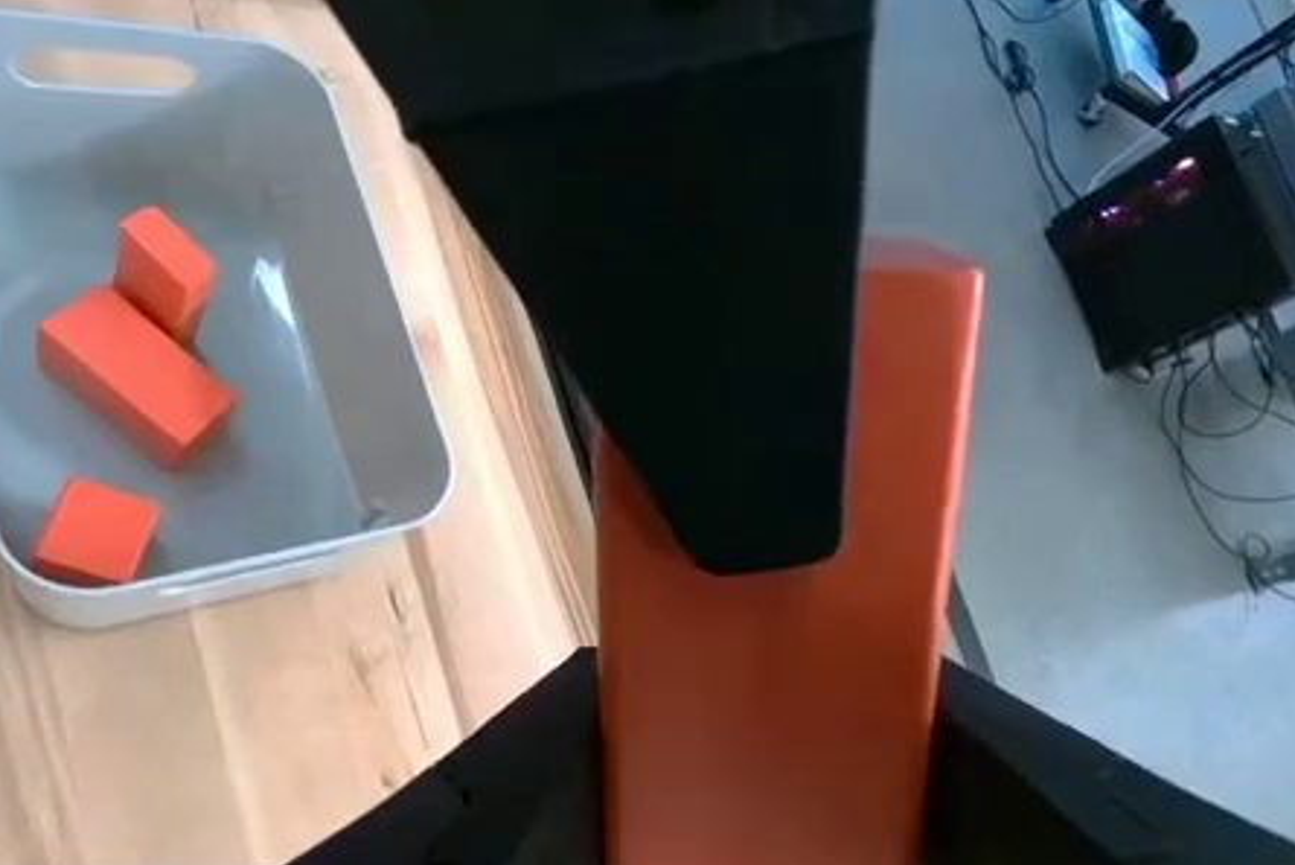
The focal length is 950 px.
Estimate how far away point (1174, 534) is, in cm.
263.6
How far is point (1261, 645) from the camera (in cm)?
271.5
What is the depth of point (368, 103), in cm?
49.3
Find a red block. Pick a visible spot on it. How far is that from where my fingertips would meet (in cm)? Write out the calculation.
Where the fingertips would meet: at (761, 682), depth ≈ 10.9 cm
Red block: at (114, 359), depth ≈ 34.3 cm
Ahead = object depth − fingertip depth = 34.3 − 10.9 = 23.4 cm
Right of the fingertips ≈ -21.3 cm
Down from the fingertips ≈ -7.8 cm
Distance = √(ahead² + right² + down²) = √(23.4² + (-21.3)² + (-7.8)²) = 32.6 cm
